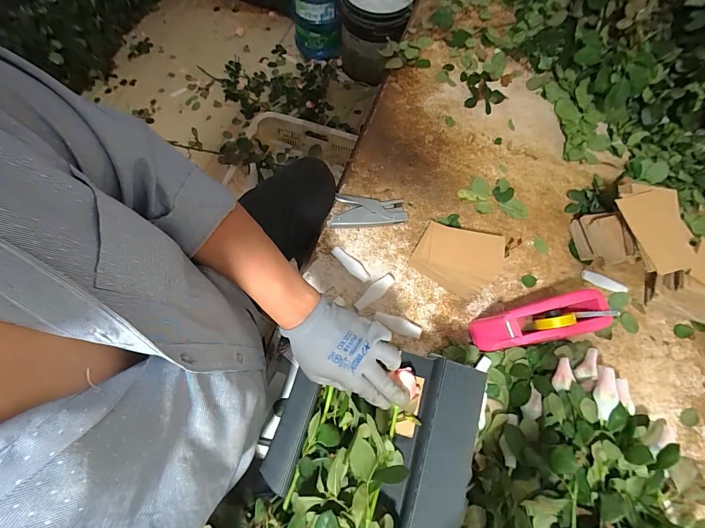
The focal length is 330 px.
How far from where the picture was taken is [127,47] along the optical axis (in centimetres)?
169.5

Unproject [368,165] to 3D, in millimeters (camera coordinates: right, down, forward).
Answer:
(34, -212, 719)

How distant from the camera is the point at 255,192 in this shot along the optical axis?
637 millimetres

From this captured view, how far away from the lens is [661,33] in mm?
775

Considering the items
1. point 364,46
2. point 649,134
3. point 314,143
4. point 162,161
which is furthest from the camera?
point 364,46

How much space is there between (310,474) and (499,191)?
634 mm

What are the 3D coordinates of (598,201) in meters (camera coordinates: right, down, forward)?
(0.514, -0.131, 0.700)

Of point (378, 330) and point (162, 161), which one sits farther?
point (378, 330)

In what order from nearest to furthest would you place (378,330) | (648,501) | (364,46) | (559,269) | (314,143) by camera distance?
(378,330), (648,501), (559,269), (314,143), (364,46)

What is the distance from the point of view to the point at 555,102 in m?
0.80

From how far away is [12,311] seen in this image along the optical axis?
161mm

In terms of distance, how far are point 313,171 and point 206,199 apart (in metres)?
0.31

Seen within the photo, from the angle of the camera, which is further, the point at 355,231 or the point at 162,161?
the point at 355,231

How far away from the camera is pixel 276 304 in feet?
1.28

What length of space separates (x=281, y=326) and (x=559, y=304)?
0.47 m

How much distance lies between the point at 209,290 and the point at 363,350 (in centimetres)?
18.5

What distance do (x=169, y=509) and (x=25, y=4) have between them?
6.579 feet

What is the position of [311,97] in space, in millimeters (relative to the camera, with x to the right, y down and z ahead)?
(-198, -796, 1597)

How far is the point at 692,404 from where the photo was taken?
61.3cm

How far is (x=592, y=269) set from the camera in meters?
0.69

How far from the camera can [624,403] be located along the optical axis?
0.56 meters

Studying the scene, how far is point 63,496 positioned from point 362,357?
0.27 metres

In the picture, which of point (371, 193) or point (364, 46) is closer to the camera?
point (371, 193)
